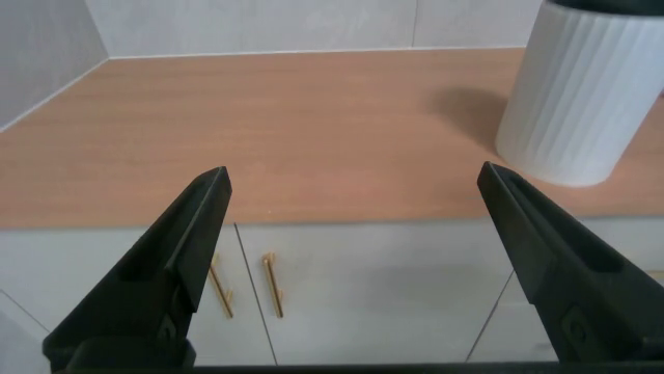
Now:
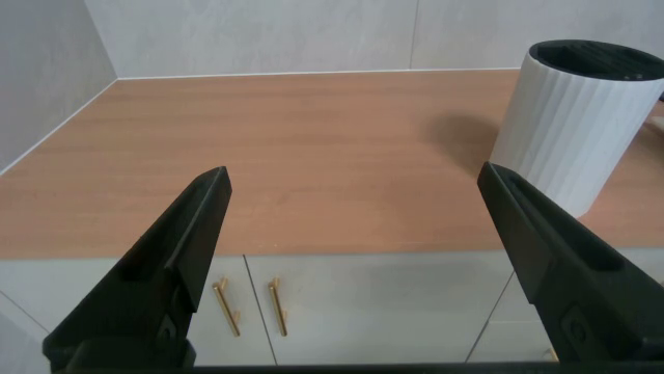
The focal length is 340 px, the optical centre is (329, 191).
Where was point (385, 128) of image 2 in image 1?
[387, 101]
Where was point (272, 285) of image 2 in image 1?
[266, 259]
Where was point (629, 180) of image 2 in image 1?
[649, 148]
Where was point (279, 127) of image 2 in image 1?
[276, 100]
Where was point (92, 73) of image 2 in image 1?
[82, 49]
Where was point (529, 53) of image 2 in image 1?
[544, 3]
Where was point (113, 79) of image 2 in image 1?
[104, 58]
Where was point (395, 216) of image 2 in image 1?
[399, 183]
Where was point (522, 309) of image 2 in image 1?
hidden
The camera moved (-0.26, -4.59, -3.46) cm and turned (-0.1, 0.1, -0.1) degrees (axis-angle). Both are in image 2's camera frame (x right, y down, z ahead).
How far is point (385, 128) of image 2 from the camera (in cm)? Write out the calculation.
Same point in image 1: (387, 101)
Lens distortion: small
With the camera's turn undone = (387, 101) rotated by (0.1, -0.1, 0.1) degrees = (387, 100)
Disparity in y = 100 - 128 = -28 px
Pixels from centre = 100 - 191 = -91 px
Depth = (focal length × move down - pixels from centre × move ahead) / disparity = (340 × (-4.59) - (-91) × (-3.46)) / (-28) = (-1560.6 - 314.86) / (-28) = -1875.46 / (-28) = 67.0 cm
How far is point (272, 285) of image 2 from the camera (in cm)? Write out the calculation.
Same point in image 1: (266, 259)
Lens distortion: small
With the camera's turn undone = (266, 259) rotated by (0.1, -0.1, 0.1) degrees = (265, 258)
Disparity in y = 258 - 285 = -27 px
Pixels from centre = 258 - 191 = 67 px
Depth = (focal length × move down - pixels from centre × move ahead) / disparity = (340 × (-4.59) - 67 × (-3.46)) / (-27) = (-1560.6 - (-231.82)) / (-27) = -1328.78 / (-27) = 49.2 cm
